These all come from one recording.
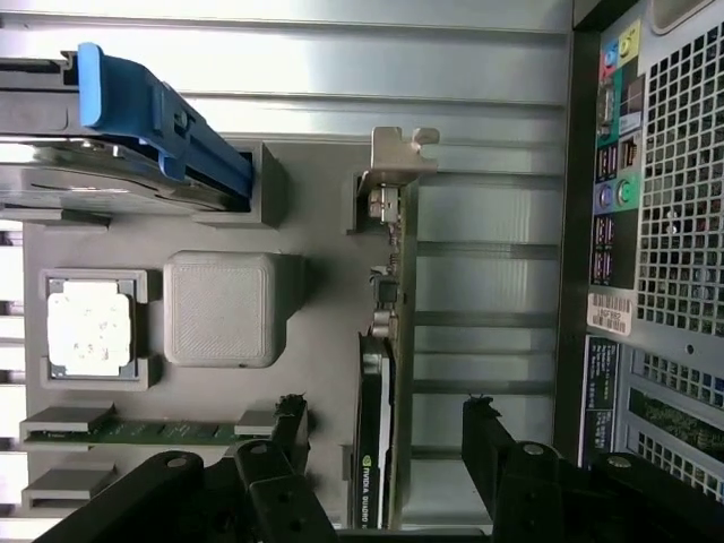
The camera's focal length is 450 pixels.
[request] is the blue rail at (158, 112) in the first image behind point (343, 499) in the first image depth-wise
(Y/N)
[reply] N
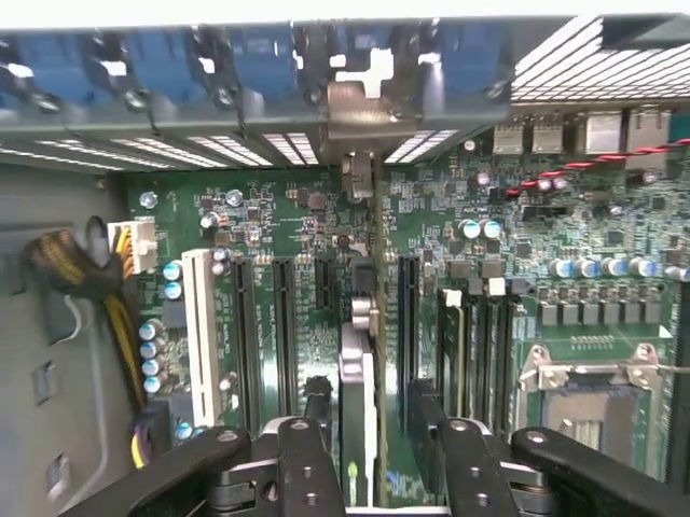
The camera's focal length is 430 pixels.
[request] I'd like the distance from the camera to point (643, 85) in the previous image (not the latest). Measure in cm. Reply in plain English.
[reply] The camera's distance to point (643, 85) in the previous image (not the latest) comes out to 19.8 cm.
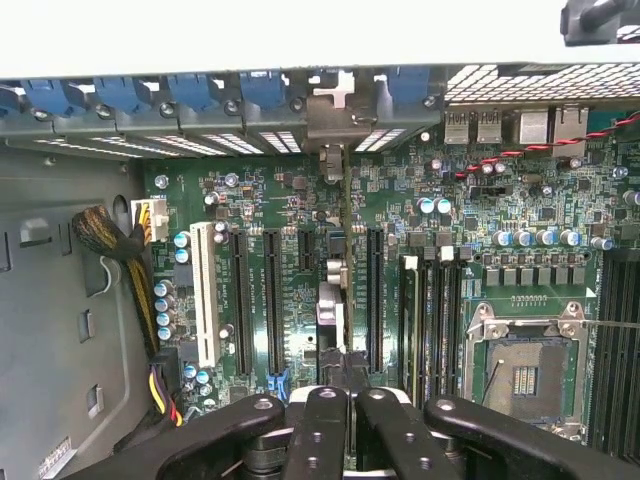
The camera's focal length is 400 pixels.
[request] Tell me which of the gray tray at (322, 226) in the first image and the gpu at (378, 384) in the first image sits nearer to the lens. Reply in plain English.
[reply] Weighing the gray tray at (322, 226) in the first image against the gpu at (378, 384) in the first image for camera distance, the nearer is the gpu.
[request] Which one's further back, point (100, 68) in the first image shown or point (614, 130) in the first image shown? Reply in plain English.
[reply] From the camera's viewpoint, the farther of point (100, 68) in the first image shown and point (614, 130) in the first image shown is point (614, 130) in the first image shown.
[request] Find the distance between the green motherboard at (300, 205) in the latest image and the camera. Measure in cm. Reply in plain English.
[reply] The photo places the green motherboard at (300, 205) in the latest image at a depth of 23.5 cm.
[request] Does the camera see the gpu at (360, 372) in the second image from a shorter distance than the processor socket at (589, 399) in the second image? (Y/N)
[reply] Y
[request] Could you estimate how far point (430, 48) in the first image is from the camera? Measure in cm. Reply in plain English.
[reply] From the lens, point (430, 48) in the first image is about 24.7 cm away.
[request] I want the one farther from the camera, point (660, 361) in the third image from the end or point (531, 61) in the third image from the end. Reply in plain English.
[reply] Given point (660, 361) in the third image from the end and point (531, 61) in the third image from the end, the farther one from the lens is point (531, 61) in the third image from the end.
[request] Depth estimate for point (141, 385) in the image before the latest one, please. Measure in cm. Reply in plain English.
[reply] The distance between the lens and point (141, 385) in the image before the latest one is 21.5 cm.
